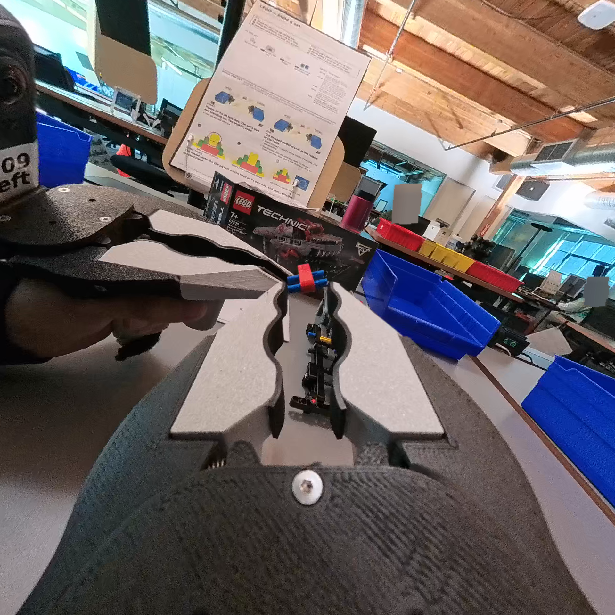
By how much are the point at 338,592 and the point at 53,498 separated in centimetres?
17.6

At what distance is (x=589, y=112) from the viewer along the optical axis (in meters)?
3.50

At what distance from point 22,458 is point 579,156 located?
599.2cm

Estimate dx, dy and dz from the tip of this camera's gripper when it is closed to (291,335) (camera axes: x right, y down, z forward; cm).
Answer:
(-2.2, 5.3, 20.5)

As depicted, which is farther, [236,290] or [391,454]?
[236,290]

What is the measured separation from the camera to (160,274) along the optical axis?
0.13 metres

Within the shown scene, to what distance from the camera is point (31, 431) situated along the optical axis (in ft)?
0.51

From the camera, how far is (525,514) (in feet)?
0.16

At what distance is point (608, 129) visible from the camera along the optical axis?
13.469 ft

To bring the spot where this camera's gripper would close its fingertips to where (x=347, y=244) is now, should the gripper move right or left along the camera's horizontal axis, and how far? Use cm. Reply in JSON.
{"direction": "right", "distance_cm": 7.1}

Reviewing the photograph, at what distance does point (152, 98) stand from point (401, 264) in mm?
1930

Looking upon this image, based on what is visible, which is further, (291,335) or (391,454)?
(291,335)

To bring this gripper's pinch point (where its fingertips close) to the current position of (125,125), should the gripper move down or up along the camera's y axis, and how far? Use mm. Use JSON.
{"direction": "up", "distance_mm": 1100}

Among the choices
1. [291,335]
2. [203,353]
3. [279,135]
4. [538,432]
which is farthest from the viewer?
[279,135]

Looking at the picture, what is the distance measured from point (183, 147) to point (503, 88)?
242.05 inches

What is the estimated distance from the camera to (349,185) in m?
1.71

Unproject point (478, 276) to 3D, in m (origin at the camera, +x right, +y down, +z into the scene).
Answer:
(1.275, -0.228, 1.922)

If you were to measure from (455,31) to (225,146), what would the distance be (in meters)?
4.61

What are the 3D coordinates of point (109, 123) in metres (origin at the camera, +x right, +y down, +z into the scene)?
(-1.344, -1.244, 1.748)

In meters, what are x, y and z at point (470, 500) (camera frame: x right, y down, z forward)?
(0.032, 0.038, 0.051)

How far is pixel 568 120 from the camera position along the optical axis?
4377 millimetres

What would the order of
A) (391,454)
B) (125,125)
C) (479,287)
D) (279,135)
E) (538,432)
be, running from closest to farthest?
(391,454) → (538,432) → (279,135) → (125,125) → (479,287)

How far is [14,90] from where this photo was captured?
11.4 centimetres

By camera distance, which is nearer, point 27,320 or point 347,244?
point 27,320

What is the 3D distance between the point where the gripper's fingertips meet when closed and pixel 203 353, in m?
0.08

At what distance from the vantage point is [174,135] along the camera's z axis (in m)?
0.53

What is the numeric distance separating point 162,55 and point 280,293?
7.14 meters
